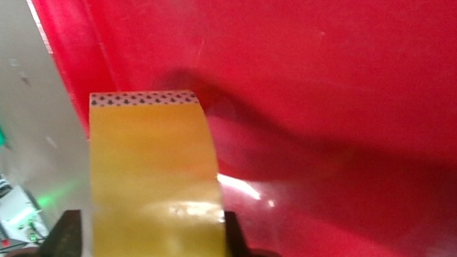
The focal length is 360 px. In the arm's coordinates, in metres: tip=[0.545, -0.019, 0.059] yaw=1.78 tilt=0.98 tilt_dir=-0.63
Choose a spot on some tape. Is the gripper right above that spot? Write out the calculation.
Tape: pixel (153, 199)
Where the gripper would land: (236, 159)
Gap right in the image ≈ 0.008 m (as if seen from straight overhead; perspective puts the point's pixel left of the landing spot)
Gap up in the image ≈ 0.037 m (as if seen from straight overhead; perspective puts the point's pixel below the landing spot)
Image right, in the arm's axes = (cos(yaw), sin(yaw)) = (cos(1.78), sin(1.78)) = (-0.208, 0.978)
Image up, in the arm's axes = (-sin(yaw), cos(yaw)) = (-0.978, -0.208)
Move = gap right × image right + gap up × image up = 0.008 × (-0.208, 0.978) + 0.037 × (-0.978, -0.208) = (-0.038, 0.000) m
New position = tip + move = (0.545, -0.019) + (-0.038, 0.000) = (0.507, -0.019) m
Distance to move = √((-0.038)² + 0.000²) = 0.038 m
Lined up (within 0.02 m)? 0.038 ≥ 0.02, so no
